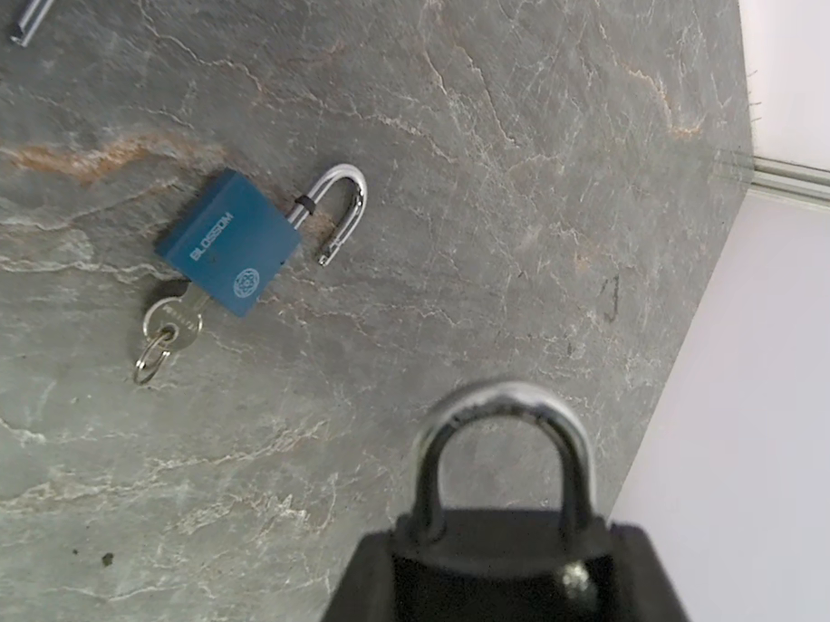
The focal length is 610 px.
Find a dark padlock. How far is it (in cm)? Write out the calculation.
Pixel: (498, 575)
Endpoints: (394, 563), (609, 553)
Size in pixels = sqrt((609 - 394)^2 + (563 - 553)^2) = 215 px
True size ≈ 2.9 cm
Depth = focal length * true size / size in pixels = 610 * 2.9 / 215 = 8.2 cm
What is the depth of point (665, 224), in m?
0.564
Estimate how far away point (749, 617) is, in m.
0.595
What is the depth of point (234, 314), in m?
0.228
